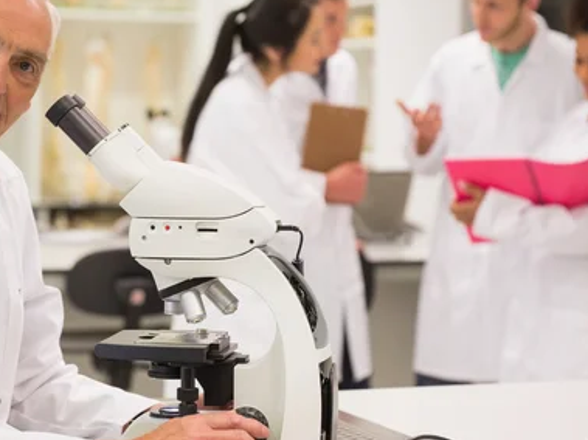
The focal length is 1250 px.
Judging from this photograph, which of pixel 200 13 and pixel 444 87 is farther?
pixel 200 13

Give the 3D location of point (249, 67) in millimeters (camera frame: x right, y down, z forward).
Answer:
(-121, -409, 3355)

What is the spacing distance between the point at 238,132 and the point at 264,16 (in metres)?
0.33

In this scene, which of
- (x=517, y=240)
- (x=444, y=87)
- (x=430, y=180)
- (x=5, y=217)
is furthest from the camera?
(x=430, y=180)

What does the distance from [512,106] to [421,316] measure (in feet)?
2.21

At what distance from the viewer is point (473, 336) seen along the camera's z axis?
3.62m

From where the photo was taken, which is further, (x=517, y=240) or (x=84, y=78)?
(x=84, y=78)

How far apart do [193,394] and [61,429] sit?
0.30 meters

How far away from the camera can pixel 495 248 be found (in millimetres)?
3579

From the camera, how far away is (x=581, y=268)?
317 cm

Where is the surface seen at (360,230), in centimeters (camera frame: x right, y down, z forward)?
(25, 4, 472)

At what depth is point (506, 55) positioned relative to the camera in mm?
3660

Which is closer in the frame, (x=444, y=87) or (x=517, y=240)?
(x=517, y=240)

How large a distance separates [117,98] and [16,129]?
1.98ft

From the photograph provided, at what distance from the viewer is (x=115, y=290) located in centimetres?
396

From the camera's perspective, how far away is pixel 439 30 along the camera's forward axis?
5.33 meters

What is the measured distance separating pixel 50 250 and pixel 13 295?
2937mm

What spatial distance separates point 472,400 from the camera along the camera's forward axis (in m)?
2.11

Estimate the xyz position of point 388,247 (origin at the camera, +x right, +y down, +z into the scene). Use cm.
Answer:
(35, 10, 462)

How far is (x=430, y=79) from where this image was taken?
3.88 meters

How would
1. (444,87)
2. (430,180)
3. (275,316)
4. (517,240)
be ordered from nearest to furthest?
(275,316) < (517,240) < (444,87) < (430,180)

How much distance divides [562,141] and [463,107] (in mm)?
517

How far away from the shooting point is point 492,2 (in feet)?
11.6
